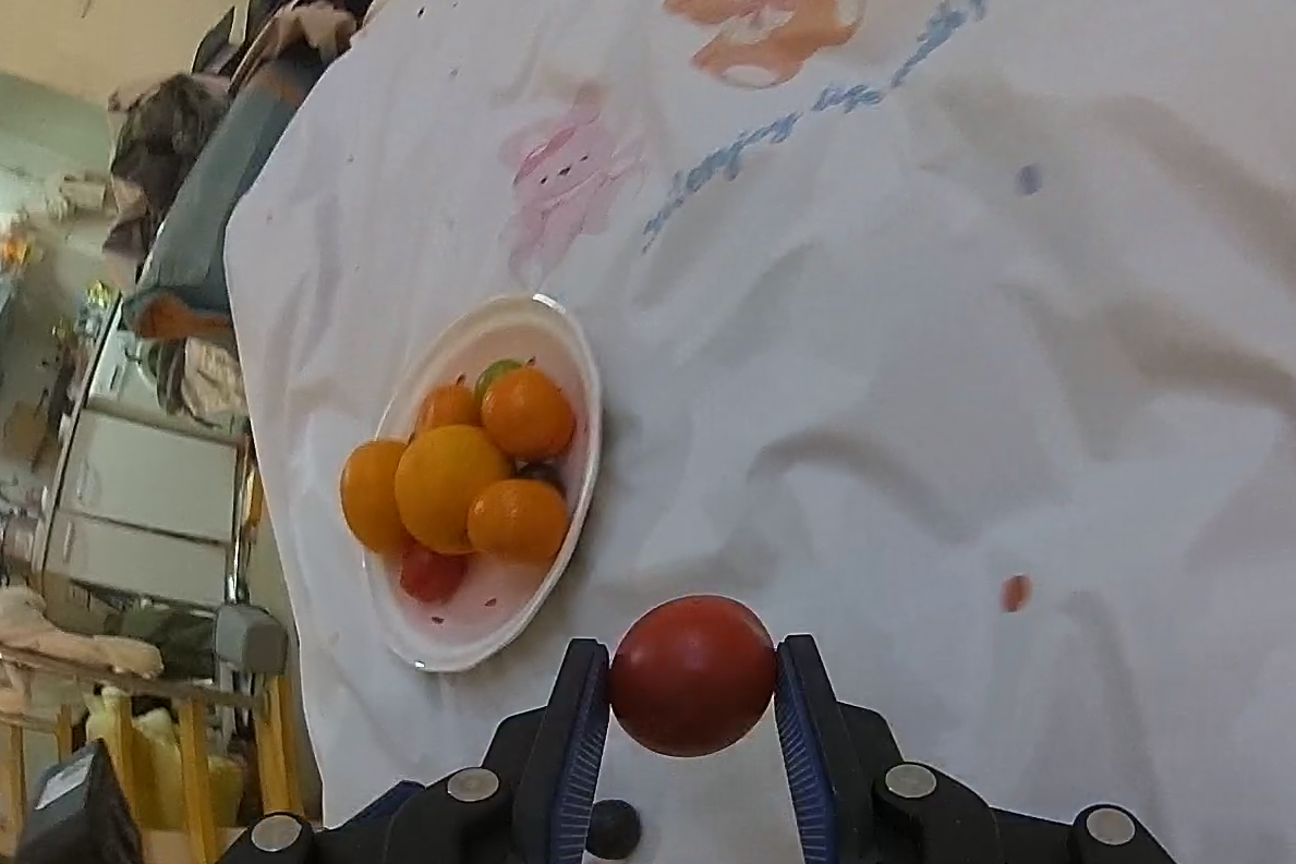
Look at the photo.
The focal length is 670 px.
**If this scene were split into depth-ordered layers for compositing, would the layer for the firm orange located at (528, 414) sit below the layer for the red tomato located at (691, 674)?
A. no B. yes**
B

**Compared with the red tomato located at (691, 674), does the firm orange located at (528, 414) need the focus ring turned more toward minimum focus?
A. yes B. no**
B

